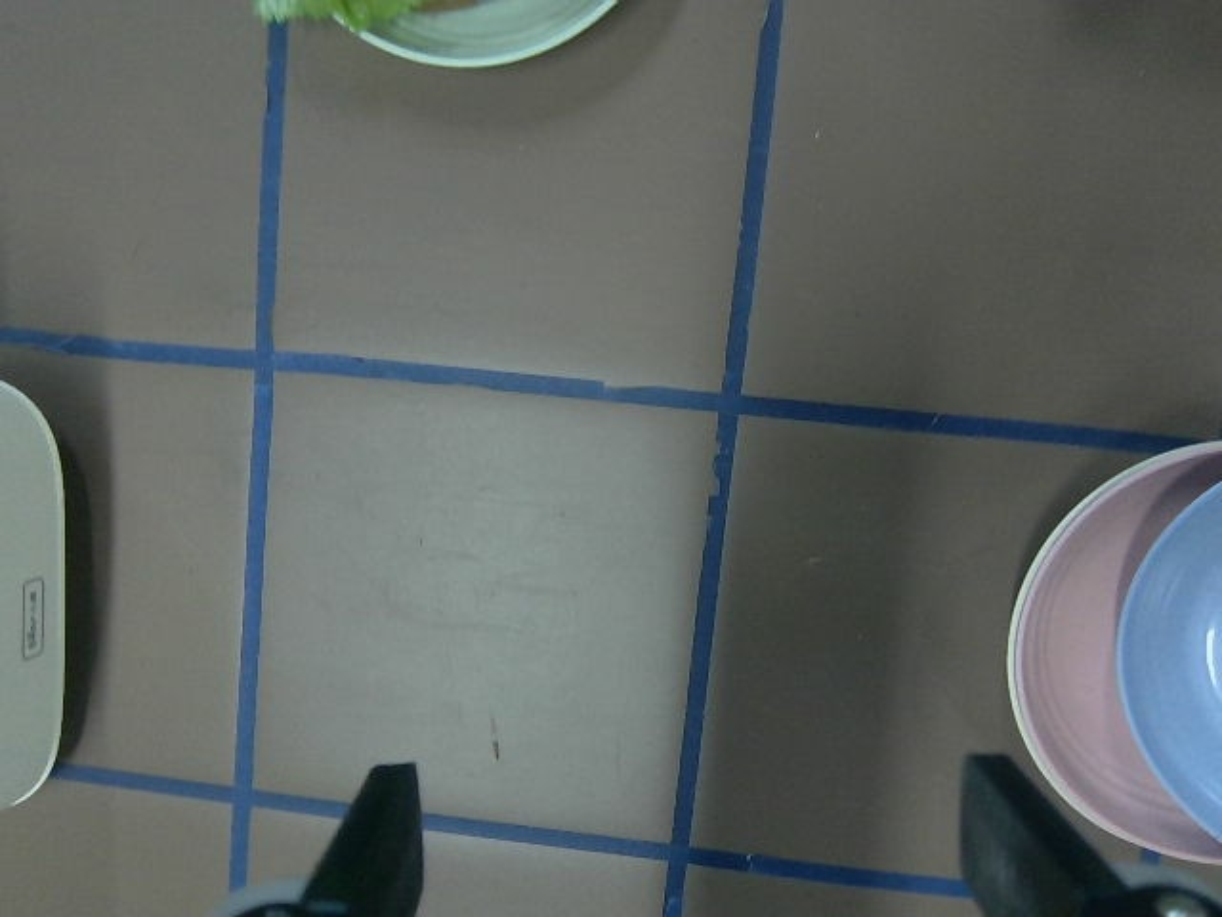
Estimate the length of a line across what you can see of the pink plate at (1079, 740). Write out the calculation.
True size ≈ 17.4 cm
Opposite edges: (1115, 478), (1115, 833)
Size in the image = 833 − 478 = 355 px
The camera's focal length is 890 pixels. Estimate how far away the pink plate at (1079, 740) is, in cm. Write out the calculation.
Distance from the camera = focal length × true size ÷ size in the image = 890 × 17.4 ÷ 355 = 43.6 cm
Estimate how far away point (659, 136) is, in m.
0.435
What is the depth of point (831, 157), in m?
0.430
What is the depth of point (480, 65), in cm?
43.6
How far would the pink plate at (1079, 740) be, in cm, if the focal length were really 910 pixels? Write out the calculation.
Distance from the camera = focal length × true size ÷ size in the image = 910 × 17.4 ÷ 355 = 44.6 cm
